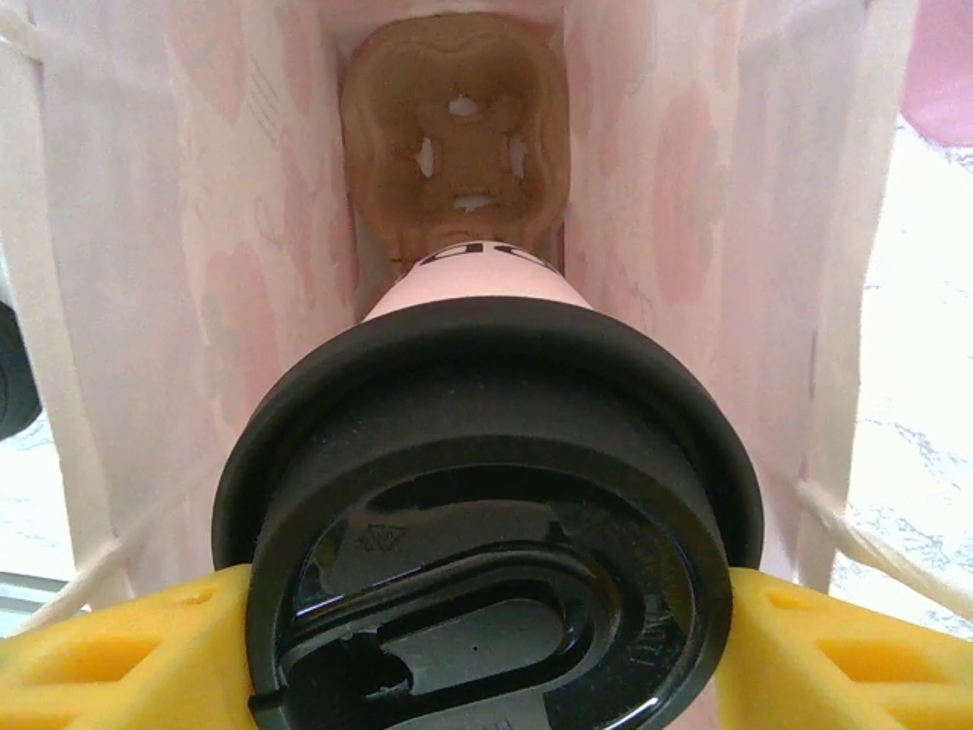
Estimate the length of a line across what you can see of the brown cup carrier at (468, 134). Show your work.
Actual size ≈ 10.6 cm
Opposite edges: (347, 150), (567, 122)
Size in pixels = sqrt((567 - 347)^2 + (150 - 122)^2) = 222 px
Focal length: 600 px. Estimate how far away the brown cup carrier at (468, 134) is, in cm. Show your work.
Depth = focal length * actual size / size in pixels = 600 * 10.6 / 222 = 28.6 cm
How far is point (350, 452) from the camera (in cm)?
7.4
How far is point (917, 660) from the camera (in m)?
0.067
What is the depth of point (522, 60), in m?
0.277
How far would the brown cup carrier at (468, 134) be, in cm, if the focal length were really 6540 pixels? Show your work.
Depth = focal length * actual size / size in pixels = 6540 * 10.6 / 222 = 312.3 cm
